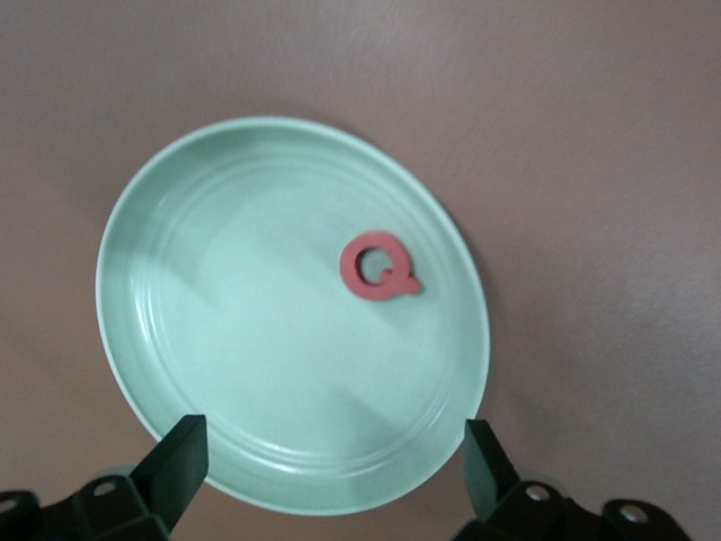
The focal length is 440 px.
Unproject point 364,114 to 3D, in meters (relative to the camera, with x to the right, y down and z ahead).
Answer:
(0.000, -0.073, 0.198)

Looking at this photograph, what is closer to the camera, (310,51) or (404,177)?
(404,177)

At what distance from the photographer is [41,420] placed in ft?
0.97

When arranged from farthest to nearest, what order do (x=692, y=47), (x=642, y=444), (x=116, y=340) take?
1. (x=116, y=340)
2. (x=642, y=444)
3. (x=692, y=47)

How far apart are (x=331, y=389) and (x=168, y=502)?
11.8 cm

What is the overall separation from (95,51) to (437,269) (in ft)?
0.67

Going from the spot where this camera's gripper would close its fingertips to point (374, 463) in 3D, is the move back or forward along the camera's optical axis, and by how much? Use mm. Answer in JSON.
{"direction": "forward", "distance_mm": 62}

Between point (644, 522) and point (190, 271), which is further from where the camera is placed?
point (190, 271)

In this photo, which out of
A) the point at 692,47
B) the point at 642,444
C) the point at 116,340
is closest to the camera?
the point at 692,47

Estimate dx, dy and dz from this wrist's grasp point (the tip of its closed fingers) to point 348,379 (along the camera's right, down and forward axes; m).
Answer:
(0.002, -0.008, 0.064)

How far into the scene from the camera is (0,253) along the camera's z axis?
0.875 feet

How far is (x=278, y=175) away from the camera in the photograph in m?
0.21

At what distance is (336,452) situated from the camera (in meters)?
0.24

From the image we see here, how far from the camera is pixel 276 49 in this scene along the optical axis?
0.655 feet

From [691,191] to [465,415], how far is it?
0.13 meters

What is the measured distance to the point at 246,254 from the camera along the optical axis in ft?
0.74

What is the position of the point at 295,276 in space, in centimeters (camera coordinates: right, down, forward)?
(-3.5, 0.1, 22.2)

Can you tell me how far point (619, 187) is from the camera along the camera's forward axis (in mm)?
183

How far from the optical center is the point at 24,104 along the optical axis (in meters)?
0.24

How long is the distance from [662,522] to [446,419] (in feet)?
0.38

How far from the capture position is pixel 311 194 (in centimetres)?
20.8

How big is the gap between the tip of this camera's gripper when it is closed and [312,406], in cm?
7.6

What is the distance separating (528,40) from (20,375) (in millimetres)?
358

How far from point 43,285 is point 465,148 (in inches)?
10.27

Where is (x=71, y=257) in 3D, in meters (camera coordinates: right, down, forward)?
(-0.173, -0.011, 0.256)

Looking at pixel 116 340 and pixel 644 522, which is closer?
pixel 644 522

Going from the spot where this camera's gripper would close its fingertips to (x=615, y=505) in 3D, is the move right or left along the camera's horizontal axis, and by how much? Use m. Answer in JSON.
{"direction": "right", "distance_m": 0.068}
